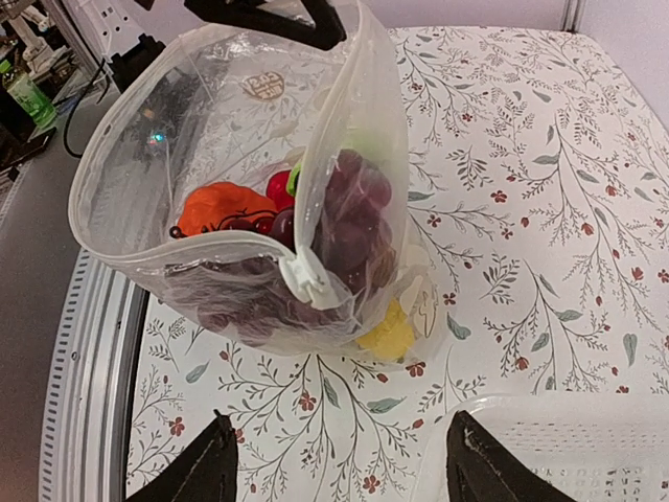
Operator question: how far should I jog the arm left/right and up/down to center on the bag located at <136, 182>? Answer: 5 inches to the left / 2 inches up.
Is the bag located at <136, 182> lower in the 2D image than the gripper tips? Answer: No.
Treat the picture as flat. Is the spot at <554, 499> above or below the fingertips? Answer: Below.
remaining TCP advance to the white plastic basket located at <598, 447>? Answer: 2 inches.
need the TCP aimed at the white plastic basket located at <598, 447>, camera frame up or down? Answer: Down.
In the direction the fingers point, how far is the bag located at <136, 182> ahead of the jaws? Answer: 5 inches.
